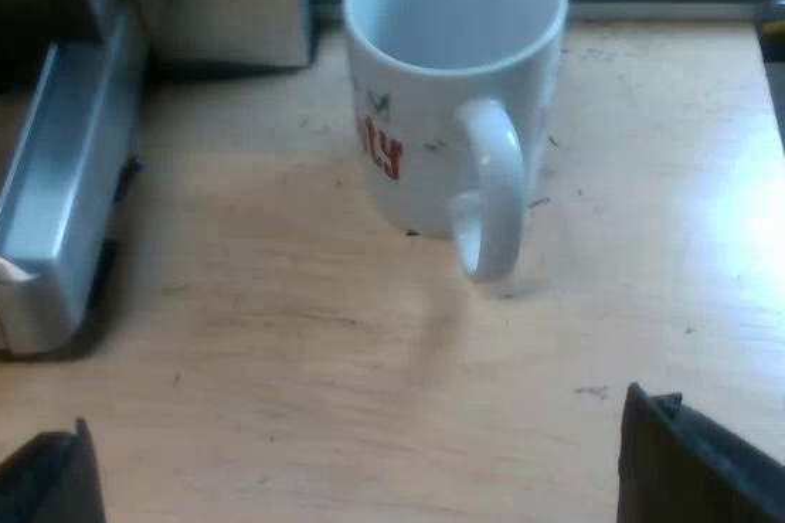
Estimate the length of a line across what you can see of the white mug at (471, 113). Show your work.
Actual size ≈ 7.5 cm
Opposite edges: (354, 113), (546, 113)
Size in pixels = 546 − 354 = 192 px
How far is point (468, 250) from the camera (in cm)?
35.1
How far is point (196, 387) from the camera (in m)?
0.352
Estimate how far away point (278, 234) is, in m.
0.391
